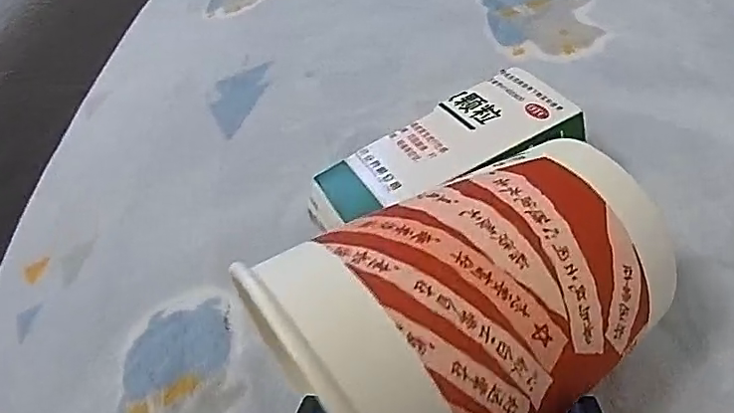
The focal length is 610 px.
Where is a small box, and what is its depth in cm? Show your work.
Position in the image: (503, 115)
Edges: (311, 187), (562, 97)
Apparent size = sqrt((562 - 311)**2 + (187 - 97)**2) = 267 px
True size ~ 8.0 cm
Distance = focal length * true size / apparent size = 610 * 8.0 / 267 = 18.3 cm
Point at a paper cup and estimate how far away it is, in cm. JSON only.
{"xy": [454, 317], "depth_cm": 10.2}
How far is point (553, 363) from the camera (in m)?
0.111
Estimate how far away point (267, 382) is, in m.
0.171
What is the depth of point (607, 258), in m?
0.117
